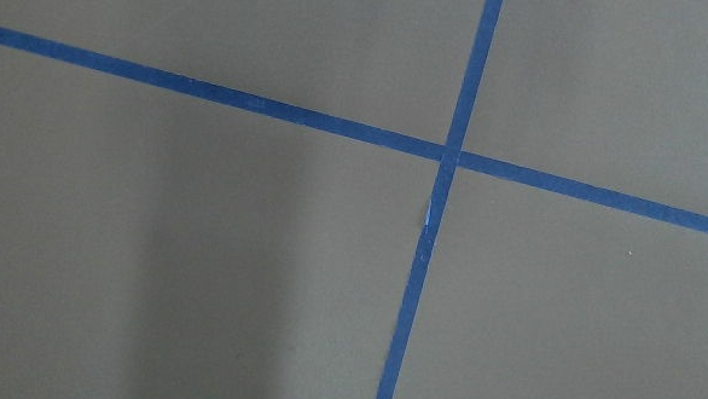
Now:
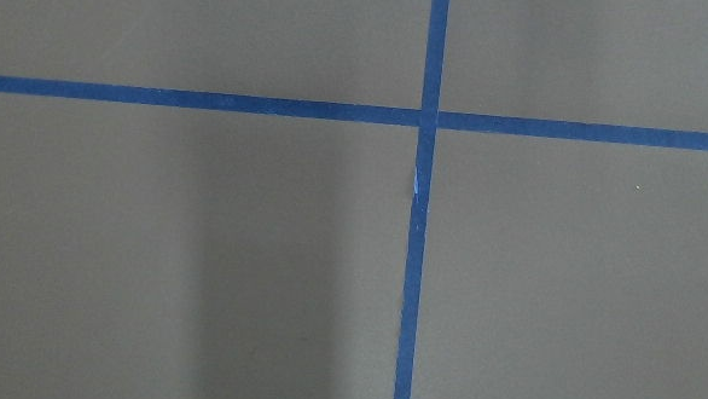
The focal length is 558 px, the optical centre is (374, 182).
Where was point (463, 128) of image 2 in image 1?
[481, 171]
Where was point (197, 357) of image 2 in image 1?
[179, 352]
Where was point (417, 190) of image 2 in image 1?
[428, 222]
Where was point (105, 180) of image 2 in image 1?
[115, 159]
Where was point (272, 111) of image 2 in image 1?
[300, 121]
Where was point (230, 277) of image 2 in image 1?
[227, 277]
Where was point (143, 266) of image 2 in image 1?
[139, 253]
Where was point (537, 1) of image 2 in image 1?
[570, 65]
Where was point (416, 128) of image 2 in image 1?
[437, 163]
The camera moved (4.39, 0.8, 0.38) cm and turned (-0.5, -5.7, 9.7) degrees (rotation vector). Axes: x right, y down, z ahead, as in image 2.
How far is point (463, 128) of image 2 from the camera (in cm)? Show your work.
In image 1: (481, 171)
Lens distortion: small
Corrected for the turn = (481, 171) rotated by (0.5, 5.7, -9.7) degrees = (536, 143)
Disparity in x = 536 - 463 = 73 px
Pixels from centre = 536 - 374 = 162 px
Depth = (focal length * move right - pixels from centre * move ahead) / disparity = (558 * 4.39 - 162 * 0.38) / 73 = (2449.62 - 61.56) / 73 = 2388.06 / 73 = 32.7 cm
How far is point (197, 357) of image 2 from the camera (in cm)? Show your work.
In image 1: (179, 352)
Lens distortion: small
Corrected for the turn = (179, 352) rotated by (0.5, 5.7, -9.7) degrees = (269, 367)
Disparity in x = 269 - 197 = 72 px
Pixels from centre = 269 - 374 = -105 px
Depth = (focal length * move right - pixels from centre * move ahead) / disparity = (558 * 4.39 - (-105) * 0.38) / 72 = (2449.62 - (-39.9)) / 72 = 2489.52 / 72 = 34.6 cm
